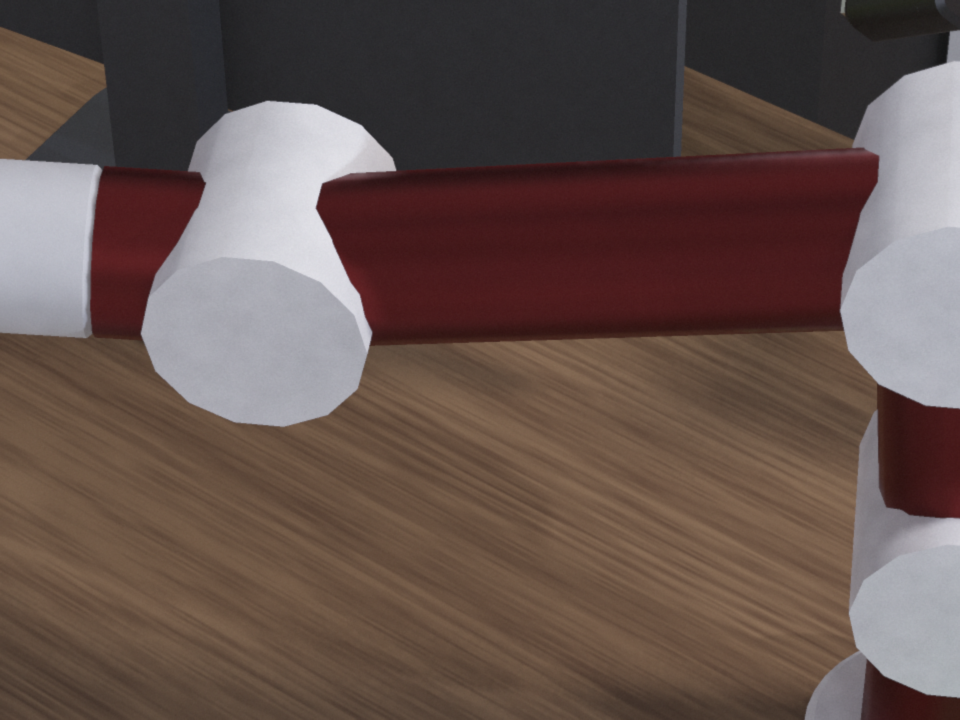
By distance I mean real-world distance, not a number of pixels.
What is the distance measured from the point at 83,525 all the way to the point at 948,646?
454 millimetres

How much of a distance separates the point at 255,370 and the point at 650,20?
28.2 centimetres

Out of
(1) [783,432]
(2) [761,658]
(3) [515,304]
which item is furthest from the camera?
(1) [783,432]

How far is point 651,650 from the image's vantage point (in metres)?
1.48

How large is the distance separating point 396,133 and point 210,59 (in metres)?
0.10

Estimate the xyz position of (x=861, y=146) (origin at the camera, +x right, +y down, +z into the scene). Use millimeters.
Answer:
(144, -80, 1221)

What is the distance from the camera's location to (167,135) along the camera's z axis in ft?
5.29

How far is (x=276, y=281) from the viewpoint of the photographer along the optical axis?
1.23 metres

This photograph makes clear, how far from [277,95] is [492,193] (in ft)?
1.25

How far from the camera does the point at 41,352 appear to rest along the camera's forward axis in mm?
1630

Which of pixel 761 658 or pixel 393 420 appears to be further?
pixel 393 420

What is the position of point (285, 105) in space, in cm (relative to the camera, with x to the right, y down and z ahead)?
(-7.8, -10.2, 129.5)

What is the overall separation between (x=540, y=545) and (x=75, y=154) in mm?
374

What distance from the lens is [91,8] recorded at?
1626 mm

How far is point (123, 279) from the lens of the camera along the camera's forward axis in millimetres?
1257

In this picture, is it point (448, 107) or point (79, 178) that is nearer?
point (79, 178)

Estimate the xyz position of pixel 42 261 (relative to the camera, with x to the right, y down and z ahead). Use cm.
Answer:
(-16.9, -3.8, 125.5)

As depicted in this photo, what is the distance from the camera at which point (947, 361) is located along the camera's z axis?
3.883 ft

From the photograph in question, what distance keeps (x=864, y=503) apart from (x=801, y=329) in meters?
0.12

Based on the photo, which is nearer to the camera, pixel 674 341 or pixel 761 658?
pixel 761 658

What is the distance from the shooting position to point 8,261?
1255 mm

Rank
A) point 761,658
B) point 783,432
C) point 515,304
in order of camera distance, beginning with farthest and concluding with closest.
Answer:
point 783,432, point 761,658, point 515,304

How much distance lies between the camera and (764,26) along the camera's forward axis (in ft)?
9.63
